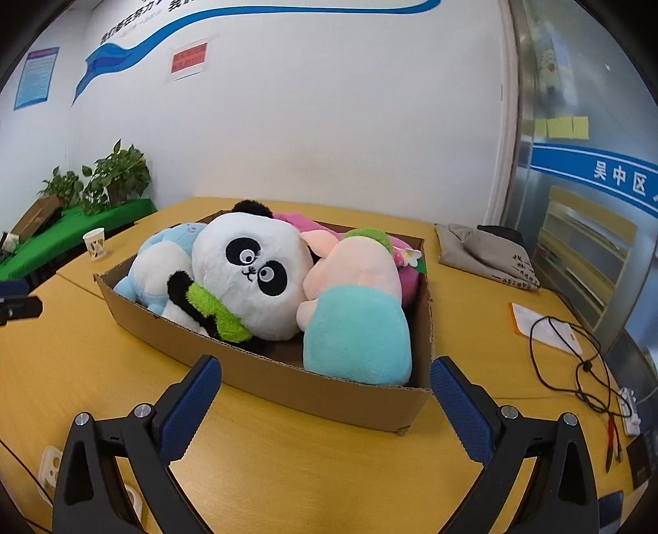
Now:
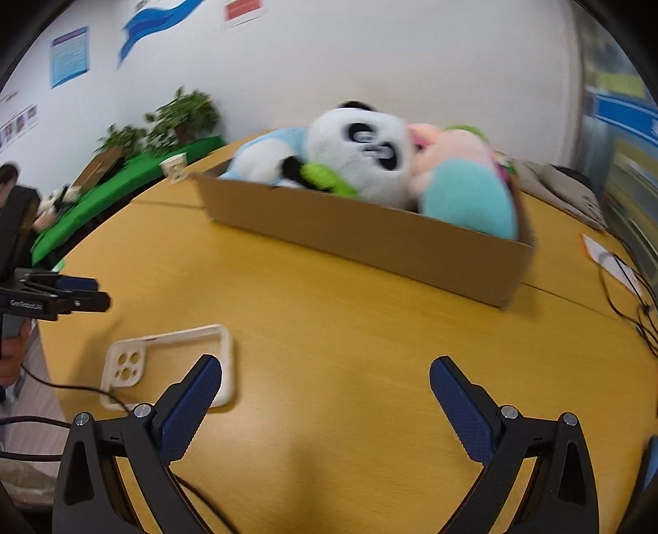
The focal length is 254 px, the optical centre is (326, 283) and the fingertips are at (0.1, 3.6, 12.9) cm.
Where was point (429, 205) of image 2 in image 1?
[310, 350]
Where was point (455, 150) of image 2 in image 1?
[346, 272]
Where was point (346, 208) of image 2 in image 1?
[222, 348]
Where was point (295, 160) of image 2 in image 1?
[184, 276]
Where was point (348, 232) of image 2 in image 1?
[231, 367]
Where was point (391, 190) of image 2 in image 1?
[276, 317]
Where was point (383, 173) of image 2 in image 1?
[267, 300]
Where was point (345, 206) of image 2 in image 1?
[221, 347]
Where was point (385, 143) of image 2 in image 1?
[270, 262]
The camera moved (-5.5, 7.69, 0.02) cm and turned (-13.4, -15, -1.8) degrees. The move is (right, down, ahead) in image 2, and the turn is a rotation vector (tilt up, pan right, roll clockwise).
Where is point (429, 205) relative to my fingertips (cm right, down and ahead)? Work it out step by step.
Match in image 1: (310, 350)
Lens distortion: too large to triangulate
Depth ≈ 21.5 cm
Right of the camera ≈ 9.6 cm
Down from the camera ≈ -7.3 cm
Offset = (right, down, depth) - fingertips = (9.6, -7.3, 21.5) - (0.1, 3.6, 12.9) = (9.5, -10.9, 8.6) cm
Is that point where the fingertips would close? no
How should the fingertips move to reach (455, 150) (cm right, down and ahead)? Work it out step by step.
Match in image 1: (346, 272)
Lens distortion: too large to triangulate
Depth ≈ 21.5 cm
Right of the camera ≈ 13.5 cm
Down from the camera ≈ -14.1 cm
Offset = (right, down, depth) - fingertips = (13.5, -14.1, 21.5) - (0.1, 3.6, 12.9) = (13.4, -17.7, 8.6) cm
Is that point where the fingertips would close? no
